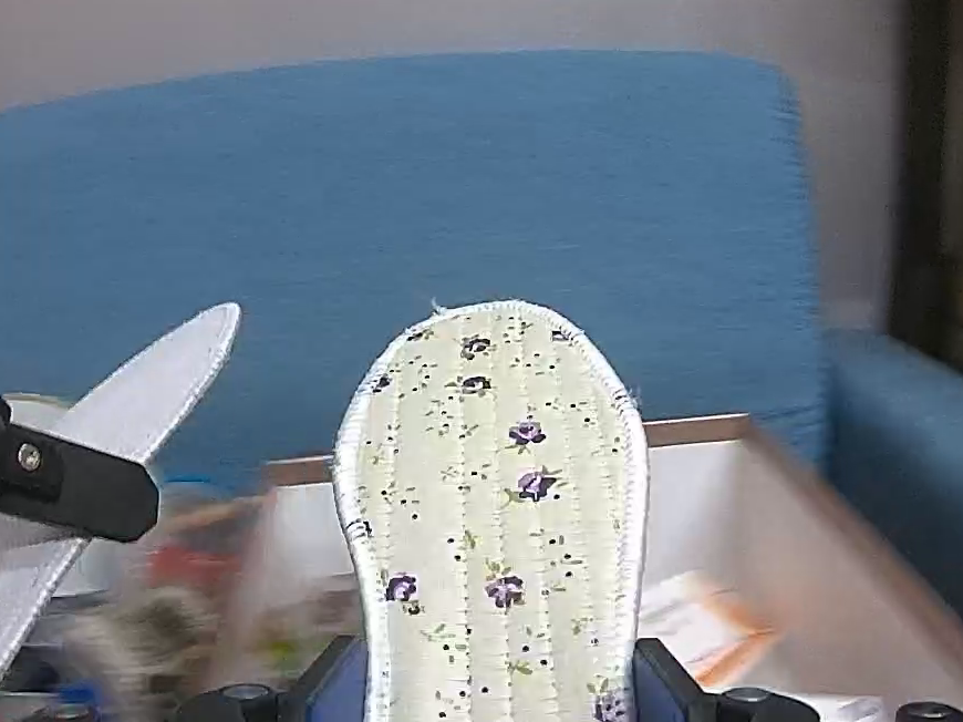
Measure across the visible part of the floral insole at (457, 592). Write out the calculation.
Physical size ≈ 4.9 cm
Opposite edges: (361, 594), (637, 589)
Size in pixels = √((637 − 361)² + (594 − 589)²) = 276 px
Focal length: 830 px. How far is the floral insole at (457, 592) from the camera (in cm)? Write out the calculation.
Depth = focal length × physical size / size in pixels = 830 × 4.9 / 276 = 14.7 cm
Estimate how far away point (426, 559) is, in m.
0.147
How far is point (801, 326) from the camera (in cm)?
46.6
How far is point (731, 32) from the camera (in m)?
0.507
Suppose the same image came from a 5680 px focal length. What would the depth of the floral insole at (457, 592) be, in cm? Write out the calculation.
Depth = focal length × physical size / size in pixels = 5680 × 4.9 / 276 = 100.8 cm
